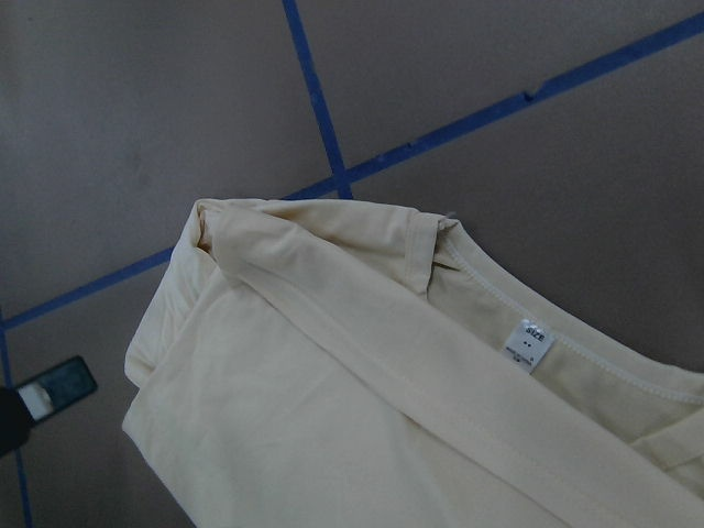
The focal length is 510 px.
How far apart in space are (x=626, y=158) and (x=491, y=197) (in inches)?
2.83

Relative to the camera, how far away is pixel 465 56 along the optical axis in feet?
1.01

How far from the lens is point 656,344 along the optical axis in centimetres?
25.9

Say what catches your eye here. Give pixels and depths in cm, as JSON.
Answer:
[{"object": "label", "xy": [528, 344], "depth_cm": 28.5}]

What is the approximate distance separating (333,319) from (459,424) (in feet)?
0.33

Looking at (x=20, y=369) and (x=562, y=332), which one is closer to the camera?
(x=562, y=332)

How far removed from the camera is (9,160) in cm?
50.9

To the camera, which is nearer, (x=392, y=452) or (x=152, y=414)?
(x=392, y=452)

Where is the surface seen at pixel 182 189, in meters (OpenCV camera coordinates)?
(-0.137, -0.058, 0.406)

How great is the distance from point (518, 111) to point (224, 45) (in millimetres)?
234

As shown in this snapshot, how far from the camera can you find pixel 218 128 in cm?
39.2

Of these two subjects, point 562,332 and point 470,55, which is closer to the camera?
point 562,332

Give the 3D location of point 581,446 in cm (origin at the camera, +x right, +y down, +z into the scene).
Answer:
(12.1, 9.8, 27.0)

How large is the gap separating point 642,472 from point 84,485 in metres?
0.43

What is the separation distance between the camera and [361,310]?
327mm

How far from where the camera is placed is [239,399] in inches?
14.53

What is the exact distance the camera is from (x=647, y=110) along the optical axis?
0.26m

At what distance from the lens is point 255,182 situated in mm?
375
